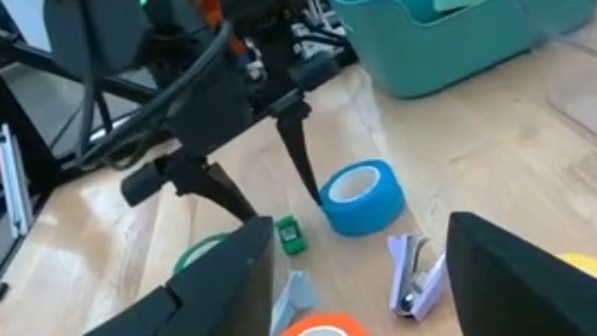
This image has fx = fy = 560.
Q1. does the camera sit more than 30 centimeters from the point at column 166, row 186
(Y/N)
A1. Y

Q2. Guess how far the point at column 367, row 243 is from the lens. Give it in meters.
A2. 0.418 meters

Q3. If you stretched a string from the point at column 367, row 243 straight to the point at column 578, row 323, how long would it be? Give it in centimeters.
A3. 35.6 centimeters

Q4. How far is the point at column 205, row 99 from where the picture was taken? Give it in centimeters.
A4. 35.1 centimeters

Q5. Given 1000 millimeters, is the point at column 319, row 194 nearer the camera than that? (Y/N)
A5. Y

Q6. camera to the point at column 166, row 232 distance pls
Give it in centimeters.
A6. 54.9 centimeters

